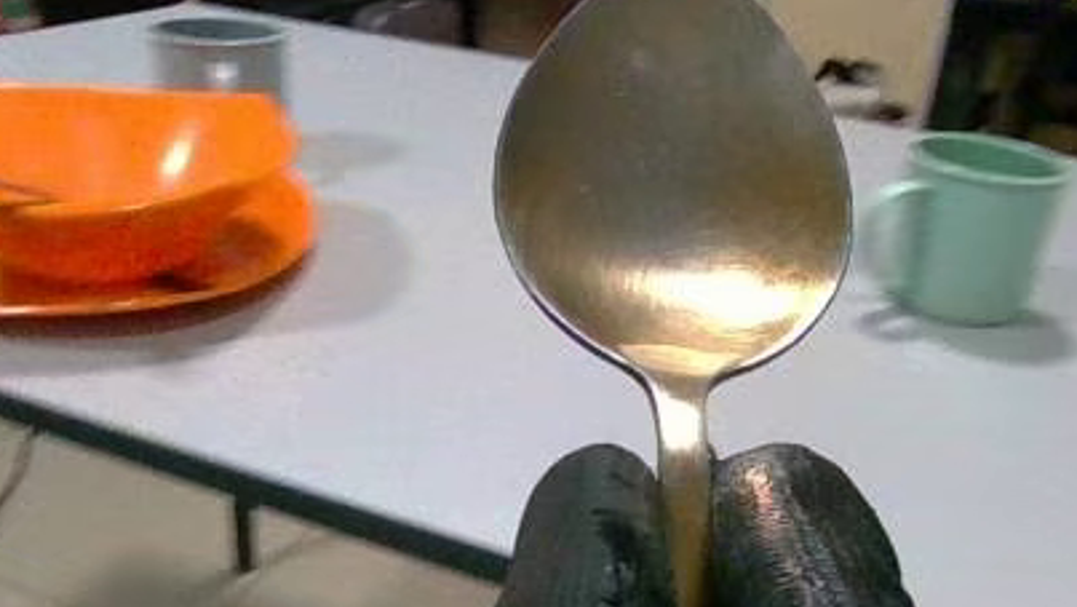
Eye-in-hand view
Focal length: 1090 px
If something struck the green mug on its right as seen in the photo, would the green mug move toward the edge or the middle of the frame?
=> The middle
Which image half, right or left, should the arm drop a lid in so it is on the other side from the green mug?
=> Left
